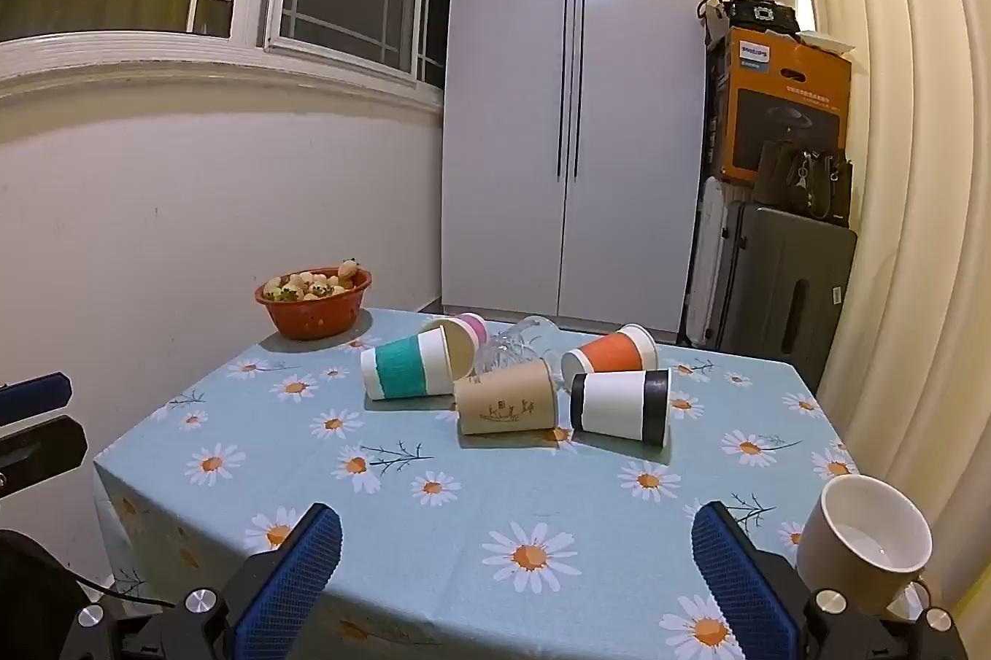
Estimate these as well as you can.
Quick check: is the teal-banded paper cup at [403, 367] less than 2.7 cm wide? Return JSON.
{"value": false}

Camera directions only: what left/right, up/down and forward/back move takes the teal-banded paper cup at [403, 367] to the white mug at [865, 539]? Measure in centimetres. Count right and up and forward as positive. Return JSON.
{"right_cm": 39, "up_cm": -14, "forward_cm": -19}

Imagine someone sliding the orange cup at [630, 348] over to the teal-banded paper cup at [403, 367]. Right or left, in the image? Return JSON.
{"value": "left"}

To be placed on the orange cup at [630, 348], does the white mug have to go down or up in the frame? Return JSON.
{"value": "up"}

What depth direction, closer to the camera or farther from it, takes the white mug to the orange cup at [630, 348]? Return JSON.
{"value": "farther"}

